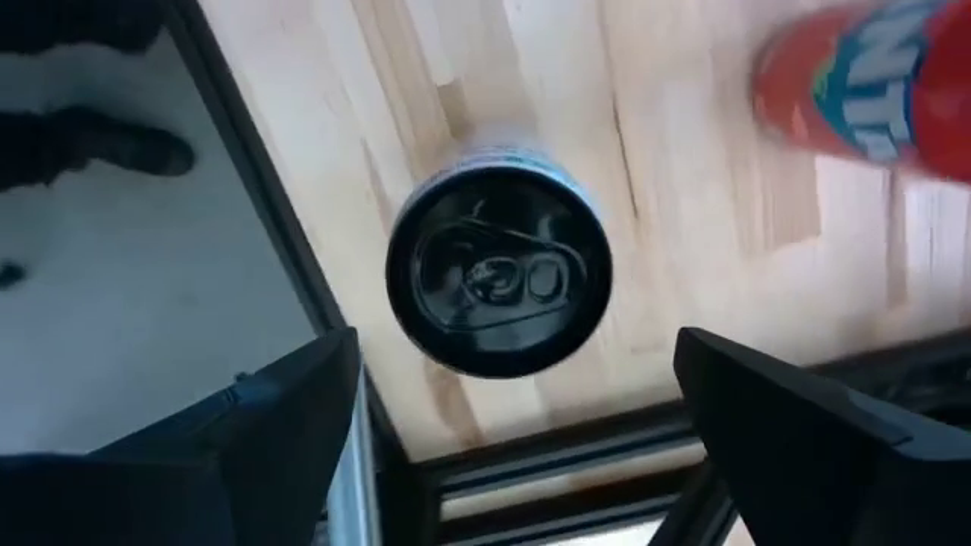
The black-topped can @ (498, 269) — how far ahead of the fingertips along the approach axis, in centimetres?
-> 1.4 centimetres
